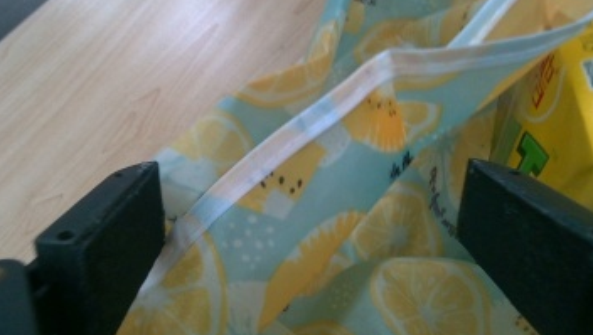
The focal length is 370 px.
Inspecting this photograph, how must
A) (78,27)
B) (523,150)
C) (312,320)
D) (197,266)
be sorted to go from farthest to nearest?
(78,27) > (312,320) > (523,150) > (197,266)

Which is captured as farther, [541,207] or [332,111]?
[332,111]

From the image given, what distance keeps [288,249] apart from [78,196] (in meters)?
0.196

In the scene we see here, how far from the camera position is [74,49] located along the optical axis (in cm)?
29.8

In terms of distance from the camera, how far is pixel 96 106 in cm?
26.5

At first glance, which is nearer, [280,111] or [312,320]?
[280,111]

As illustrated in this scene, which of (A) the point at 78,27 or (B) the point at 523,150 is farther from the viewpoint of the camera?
(A) the point at 78,27

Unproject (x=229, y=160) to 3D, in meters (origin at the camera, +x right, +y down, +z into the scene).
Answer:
(-0.019, -0.002, 0.102)

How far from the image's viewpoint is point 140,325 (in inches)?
3.48

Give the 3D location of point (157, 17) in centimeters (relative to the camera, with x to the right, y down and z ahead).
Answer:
(-11.9, -12.8, 30.1)

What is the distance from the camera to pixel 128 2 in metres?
0.316

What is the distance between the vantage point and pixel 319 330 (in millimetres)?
158

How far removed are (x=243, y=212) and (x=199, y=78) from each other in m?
0.196

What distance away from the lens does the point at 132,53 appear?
0.937 ft

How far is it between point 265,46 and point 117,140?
0.127 m

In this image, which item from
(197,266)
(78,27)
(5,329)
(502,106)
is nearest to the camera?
(5,329)

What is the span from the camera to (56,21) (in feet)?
1.051

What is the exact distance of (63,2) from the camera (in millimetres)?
331

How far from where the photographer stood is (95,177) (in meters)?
0.237

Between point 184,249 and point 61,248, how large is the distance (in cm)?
3.7

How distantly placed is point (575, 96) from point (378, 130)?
2.07 inches

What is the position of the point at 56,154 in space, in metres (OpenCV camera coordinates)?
(-0.172, -0.010, 0.251)

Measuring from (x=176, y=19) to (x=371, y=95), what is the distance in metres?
0.259
